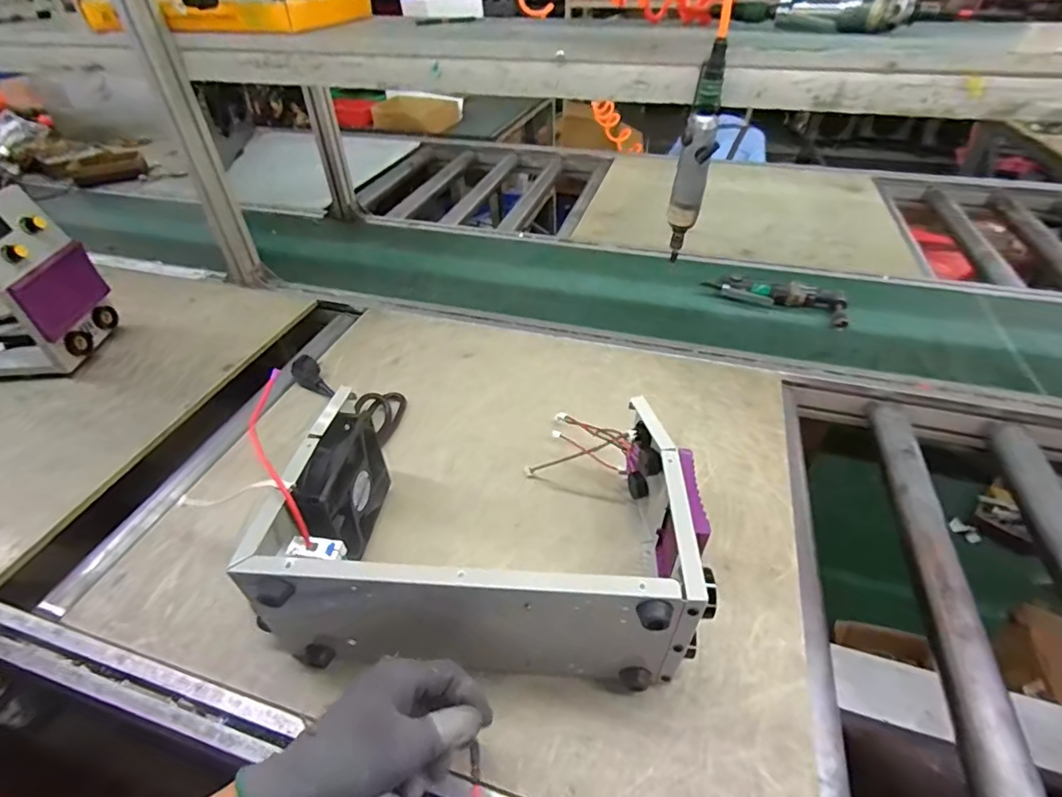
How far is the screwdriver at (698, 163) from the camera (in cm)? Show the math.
Opposite edges: (719, 37), (674, 262)
True size across the line of sight ≈ 29.8 cm
Size in the image = sqrt((719 - 674)^2 + (262 - 37)^2) = 229 px
Focal length ≈ 510 px
Distance = focal length * true size / size in the image = 510 * 29.8 / 229 = 66.4 cm
